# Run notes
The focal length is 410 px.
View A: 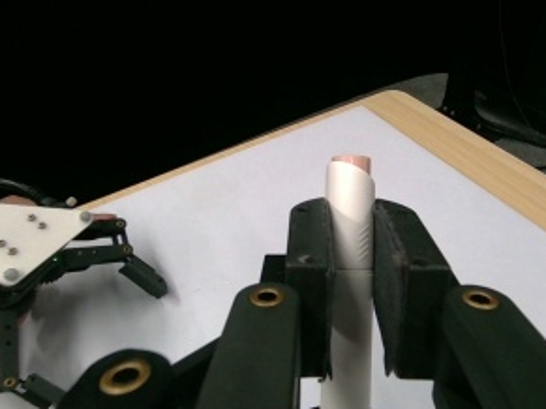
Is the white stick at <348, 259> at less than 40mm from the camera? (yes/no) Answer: No
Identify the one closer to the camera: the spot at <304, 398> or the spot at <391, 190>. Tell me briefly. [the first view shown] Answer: The spot at <304, 398>.
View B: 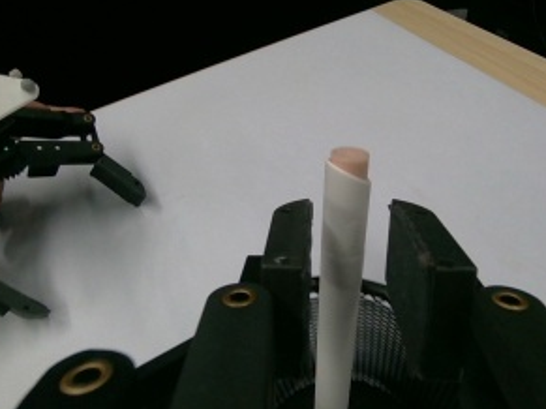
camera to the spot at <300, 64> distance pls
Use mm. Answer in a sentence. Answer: It's 410mm away.
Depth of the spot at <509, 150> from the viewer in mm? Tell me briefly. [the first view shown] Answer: Approximately 1390mm.
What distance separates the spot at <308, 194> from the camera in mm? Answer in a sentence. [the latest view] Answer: I'd estimate 293mm.
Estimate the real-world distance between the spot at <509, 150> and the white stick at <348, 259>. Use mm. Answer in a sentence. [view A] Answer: It's about 1552mm.
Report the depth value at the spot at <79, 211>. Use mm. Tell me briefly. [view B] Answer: Roughly 321mm.
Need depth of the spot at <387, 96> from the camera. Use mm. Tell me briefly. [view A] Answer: 573mm from the camera.
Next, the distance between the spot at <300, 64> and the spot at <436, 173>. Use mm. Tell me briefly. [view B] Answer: About 193mm, straight-line.
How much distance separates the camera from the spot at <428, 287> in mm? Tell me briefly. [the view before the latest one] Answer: Somewhere near 71mm.
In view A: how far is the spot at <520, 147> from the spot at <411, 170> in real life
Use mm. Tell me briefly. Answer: Best guess: 1241mm.
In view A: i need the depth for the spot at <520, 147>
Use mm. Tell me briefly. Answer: 1401mm, roughly.
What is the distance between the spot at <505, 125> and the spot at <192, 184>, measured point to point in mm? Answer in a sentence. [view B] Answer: I get 251mm.
